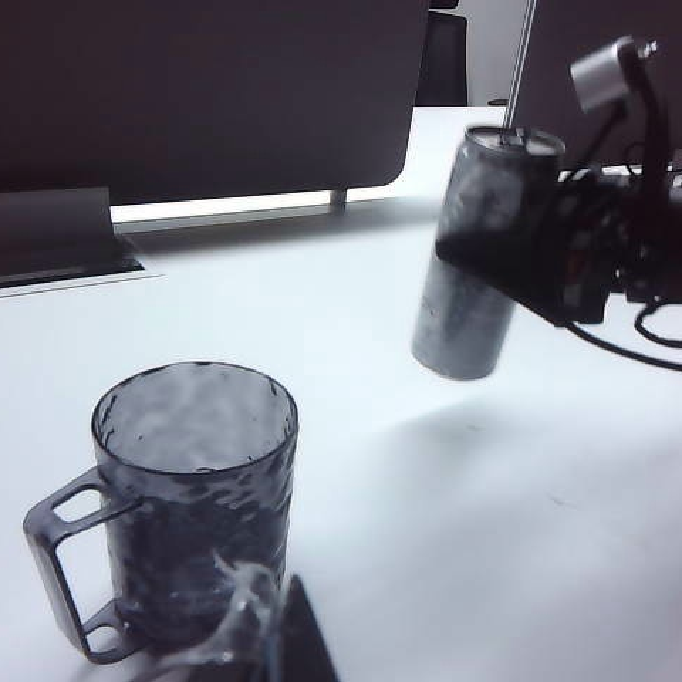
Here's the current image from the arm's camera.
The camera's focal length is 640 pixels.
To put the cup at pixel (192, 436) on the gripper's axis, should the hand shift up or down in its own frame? You'd move down.
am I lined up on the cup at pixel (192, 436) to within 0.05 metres No
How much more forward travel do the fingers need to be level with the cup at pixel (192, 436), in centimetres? 16.8 centimetres more.
